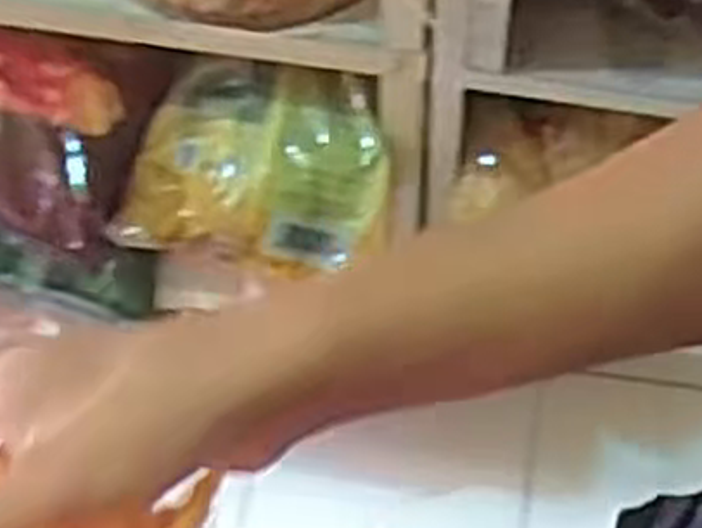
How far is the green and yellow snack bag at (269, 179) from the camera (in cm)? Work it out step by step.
Edge pixels: (133, 164), (389, 164)
True span ~ 19.7 cm
Span in the image = 389 - 133 = 256 px
Focal length ~ 1350 px
Depth = focal length * true span / span in the image = 1350 * 19.7 / 256 = 103.9 cm
